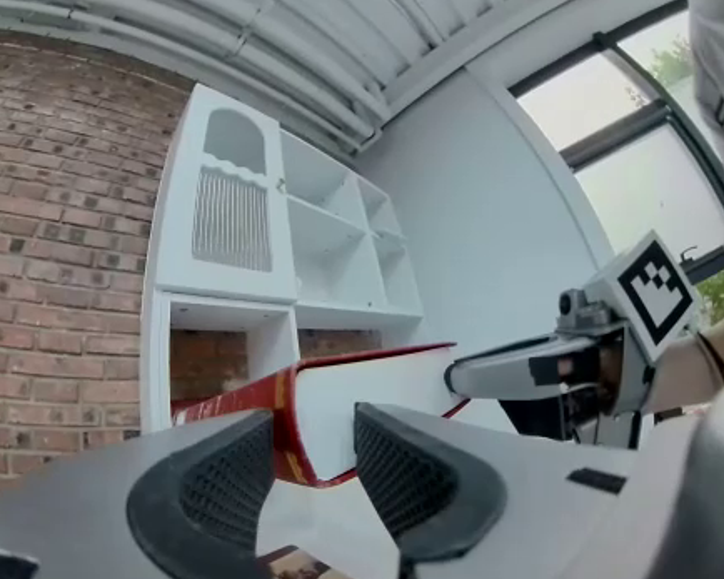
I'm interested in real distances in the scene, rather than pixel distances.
The distance of pixel (514,127) from pixel (354,212) is about 105.8 cm.
Seen from the camera, of pixel (309,456) and pixel (144,146) the further one is pixel (144,146).
The scene depth at pixel (354,212) is 99.2 cm.
The straight-line distance between pixel (229,90) and pixel (309,456) is 163.1 cm.
